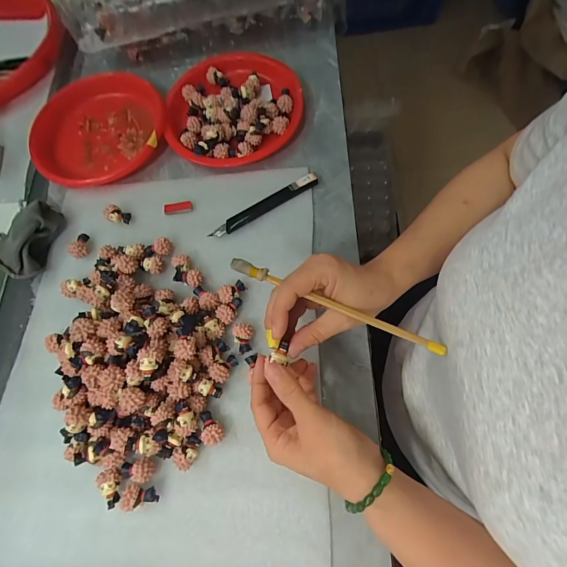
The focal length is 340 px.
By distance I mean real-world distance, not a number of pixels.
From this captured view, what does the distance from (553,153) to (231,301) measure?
28.2cm

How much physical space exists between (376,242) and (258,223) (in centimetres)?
63.5

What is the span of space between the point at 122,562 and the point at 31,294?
0.295 m

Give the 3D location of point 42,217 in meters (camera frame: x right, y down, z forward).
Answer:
(-0.273, -0.075, 0.384)

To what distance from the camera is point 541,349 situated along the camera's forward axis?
0.626 ft

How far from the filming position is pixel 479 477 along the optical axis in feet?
0.700

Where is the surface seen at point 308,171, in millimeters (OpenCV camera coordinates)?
(30, -135, 410)

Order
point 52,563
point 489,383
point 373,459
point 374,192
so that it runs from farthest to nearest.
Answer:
1. point 374,192
2. point 52,563
3. point 373,459
4. point 489,383

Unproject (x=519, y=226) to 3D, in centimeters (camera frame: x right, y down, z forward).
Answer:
(14.6, -3.5, 21.1)

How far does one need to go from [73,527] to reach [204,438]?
14.6cm

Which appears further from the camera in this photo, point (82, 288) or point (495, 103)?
point (495, 103)

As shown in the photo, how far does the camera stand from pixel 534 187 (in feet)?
0.705

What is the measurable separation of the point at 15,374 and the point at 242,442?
0.262m

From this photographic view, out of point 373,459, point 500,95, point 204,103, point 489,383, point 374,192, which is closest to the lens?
point 489,383

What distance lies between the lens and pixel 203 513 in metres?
0.300

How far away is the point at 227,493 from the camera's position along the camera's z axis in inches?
11.93

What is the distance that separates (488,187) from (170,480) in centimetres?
40.0

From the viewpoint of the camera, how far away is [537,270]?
19.2cm

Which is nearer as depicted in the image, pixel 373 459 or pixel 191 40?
pixel 373 459

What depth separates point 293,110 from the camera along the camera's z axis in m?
0.437

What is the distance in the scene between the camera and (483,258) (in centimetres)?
23.0

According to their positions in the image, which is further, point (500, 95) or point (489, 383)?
point (500, 95)

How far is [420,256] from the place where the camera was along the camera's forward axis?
30.6 cm
